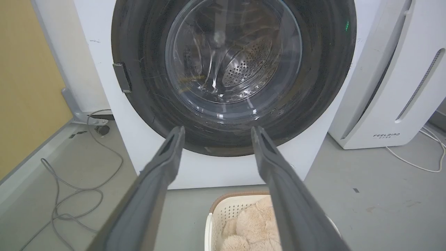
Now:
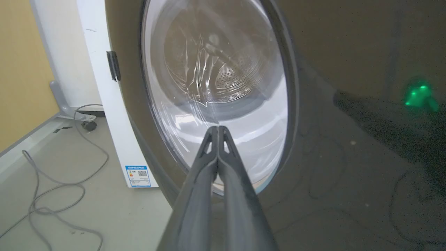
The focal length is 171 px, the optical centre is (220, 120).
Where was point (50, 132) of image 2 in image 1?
[65, 138]
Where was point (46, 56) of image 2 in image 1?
[55, 64]
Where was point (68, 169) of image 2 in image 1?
[85, 174]
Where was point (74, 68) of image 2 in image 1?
[83, 74]
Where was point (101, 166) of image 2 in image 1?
[117, 169]
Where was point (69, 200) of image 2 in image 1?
[89, 205]
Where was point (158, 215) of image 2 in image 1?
[174, 218]
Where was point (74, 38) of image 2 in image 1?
[81, 45]
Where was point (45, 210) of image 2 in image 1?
[66, 216]
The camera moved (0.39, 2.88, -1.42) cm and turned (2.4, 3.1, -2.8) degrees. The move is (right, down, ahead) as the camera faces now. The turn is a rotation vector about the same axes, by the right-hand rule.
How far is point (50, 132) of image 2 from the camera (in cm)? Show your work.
In image 1: (65, 138)
Lens distortion: too large to triangulate
Estimated depth: about 88.1 cm
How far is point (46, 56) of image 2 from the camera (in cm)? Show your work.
In image 1: (55, 64)
Lens distortion: too large to triangulate
Estimated depth: about 79.9 cm
